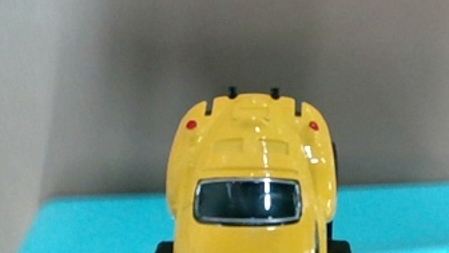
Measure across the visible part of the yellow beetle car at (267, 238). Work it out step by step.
Physical size ~ 3.7 cm
Opposite edges: (174, 238), (326, 238)
Size in the image = 326 - 174 = 152 px
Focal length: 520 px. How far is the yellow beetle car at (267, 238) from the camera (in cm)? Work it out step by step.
Depth = focal length * physical size / size in the image = 520 * 3.7 / 152 = 12.7 cm
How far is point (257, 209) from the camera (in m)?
0.122
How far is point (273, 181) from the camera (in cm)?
12.2
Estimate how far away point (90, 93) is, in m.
0.302
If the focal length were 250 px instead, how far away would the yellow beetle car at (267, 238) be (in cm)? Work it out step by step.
Depth = focal length * physical size / size in the image = 250 * 3.7 / 152 = 6.1 cm
